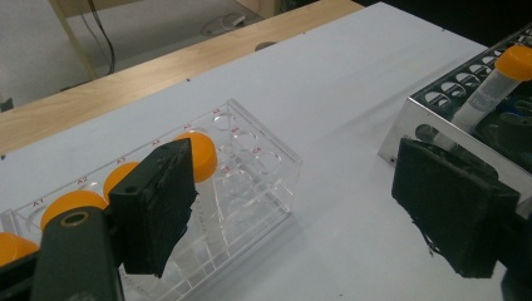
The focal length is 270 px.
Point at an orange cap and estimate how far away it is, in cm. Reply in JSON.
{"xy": [515, 62], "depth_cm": 15.9}
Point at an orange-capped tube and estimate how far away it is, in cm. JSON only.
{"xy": [16, 247], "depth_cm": 8.3}
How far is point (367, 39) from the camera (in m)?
0.42
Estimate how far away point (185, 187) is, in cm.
8.5
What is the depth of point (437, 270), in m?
0.20
